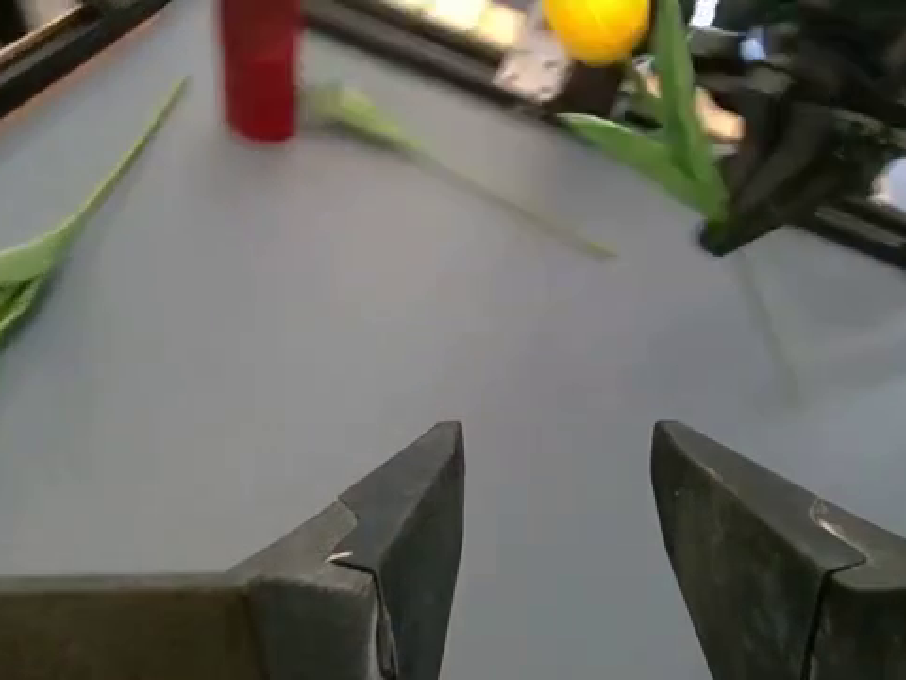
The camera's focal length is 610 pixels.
### How big is the sideways gap from the hand to the long leaf at (29, 257), and which way in millimetres? Return JSON. Positive means right.
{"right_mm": -253}

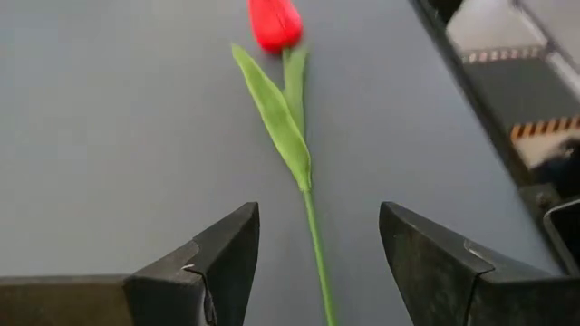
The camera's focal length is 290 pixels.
### How big is the sideways gap from the hand to the leaf at (268, 99), and which way in millimetres? Return JSON. Positive means right.
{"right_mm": -25}

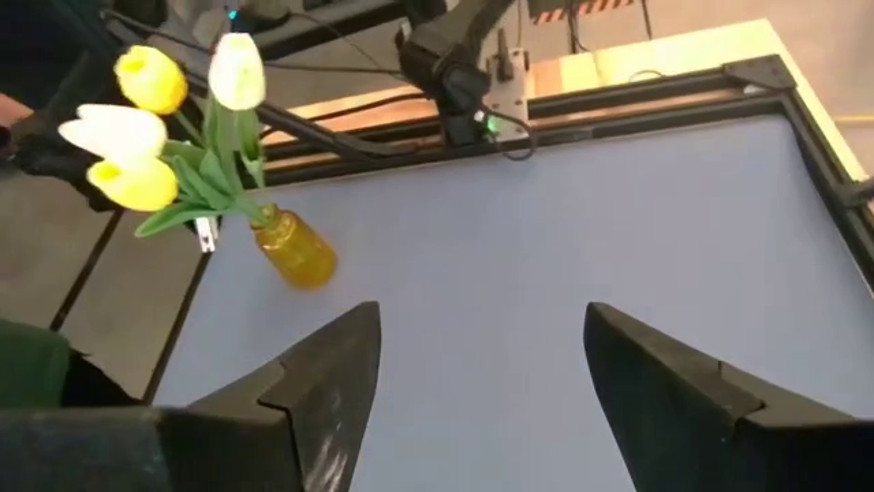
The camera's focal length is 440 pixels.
### How big is the sideways gap from the hand to the white tulip at (238, 86), and which way in millimetres? Return JSON. Use signs: + is right.
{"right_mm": -138}

